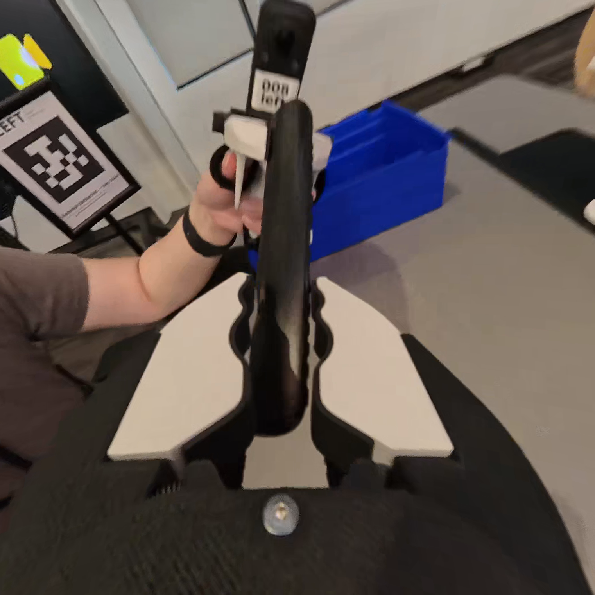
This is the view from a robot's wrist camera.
Which has the lower depth value, the spot at (426, 296) or the spot at (232, 345)? Answer in a sentence.
Answer: The nearer one is the spot at (232, 345).
depth of the spot at (485, 48)
No need to be exact. Tell me briefly.
Answer: Depth: 98 inches.
Is it the case that the spot at (558, 113) lies farther from the camera than the spot at (172, 417)? (Y/N)
Answer: Y
What distance separates the spot at (543, 24) from the camera? No need to be exact. Answer in a sentence.
Answer: It's 96 inches away.
In this picture, how far from the camera is the spot at (302, 185)? No need to be exact. Answer in a sentence.
Answer: It's about 6 inches away.
